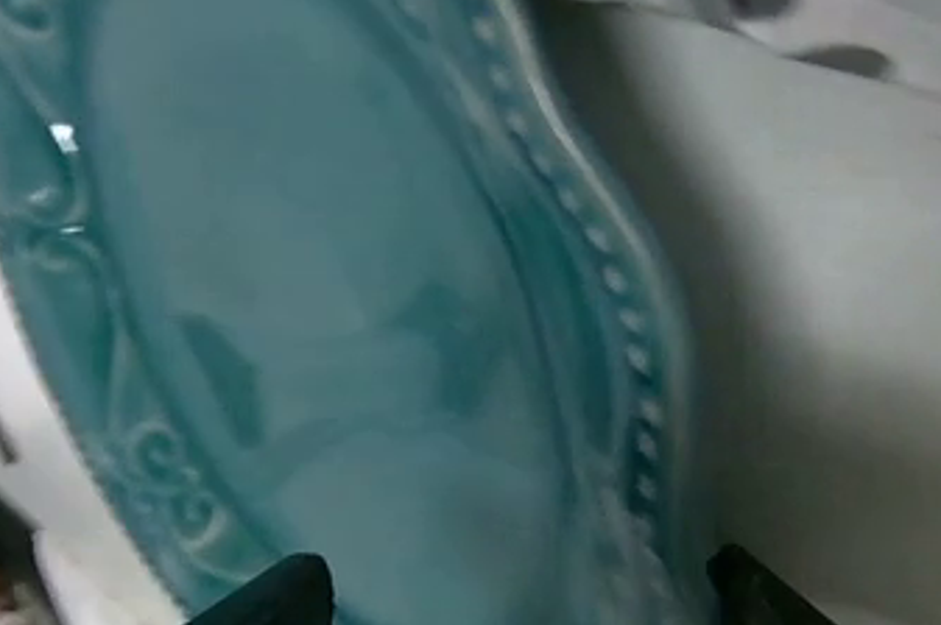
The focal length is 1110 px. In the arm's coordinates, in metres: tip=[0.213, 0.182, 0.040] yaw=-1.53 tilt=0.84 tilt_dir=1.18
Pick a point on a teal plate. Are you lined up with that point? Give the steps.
Teal plate: at (347, 308)
Where the gripper would land if lowered vertically: (577, 531)
Offset right in the image ≈ -0.053 m
Offset up in the image ≈ 0.016 m
Image right, in the arm's axes = (cos(yaw), sin(yaw)) = (cos(-1.53), sin(-1.53)) = (0.041, -0.999)
Image up, in the arm's axes = (-sin(yaw), cos(yaw)) = (0.999, 0.041)
Move = offset right × image right + offset up × image up = -0.053 × (0.041, -0.999) + 0.016 × (0.999, 0.041) = (0.014, 0.054) m
Goal = tip + move = (0.213, 0.182) + (0.014, 0.054) = (0.227, 0.236) m
Length of the move = √(0.014² + 0.054²) = 0.056 m
Lined up (within 0.02 m)? 0.056 ≥ 0.02, so no
